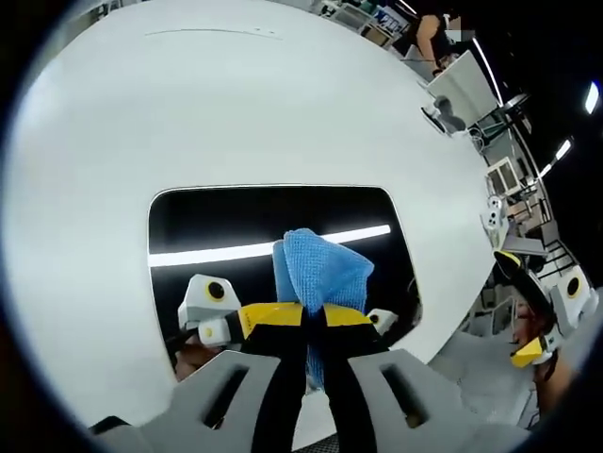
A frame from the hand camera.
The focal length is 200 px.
How far is pixel [410, 273] from me, looking through this camera? A rough figure will do. Tell me briefly. -> Roughly 20 centimetres from the viewpoint.
Measure how far the crumpled blue cleaning cloth at [318, 269] and pixel [427, 199] are from each other. A rough figure will do. Tell me briefly. -> Roughly 24 centimetres.
Please report the distance between the lens and the crumpled blue cleaning cloth at [318, 269]. A rough figure will do. Tell me briefly. -> 12 centimetres, roughly.
I'm trying to figure out how much farther back pixel [338, 52] is than pixel [188, 132]. Any idea? A rough figure will do. Tell me briefly. -> Approximately 23 centimetres.
